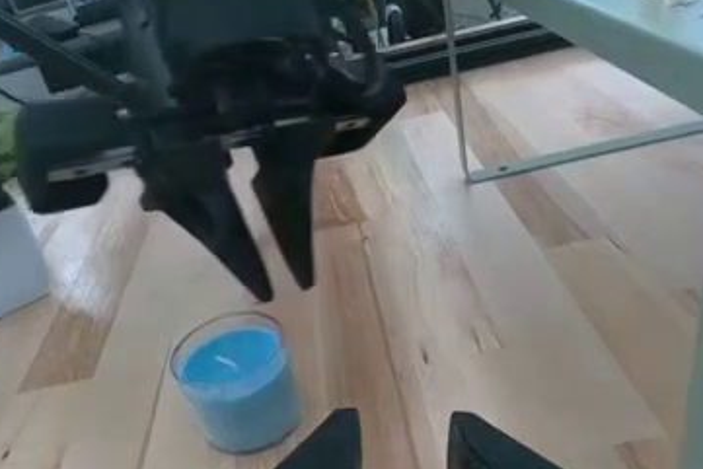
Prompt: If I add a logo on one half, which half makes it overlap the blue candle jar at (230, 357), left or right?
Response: left

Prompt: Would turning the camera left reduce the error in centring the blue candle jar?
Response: yes

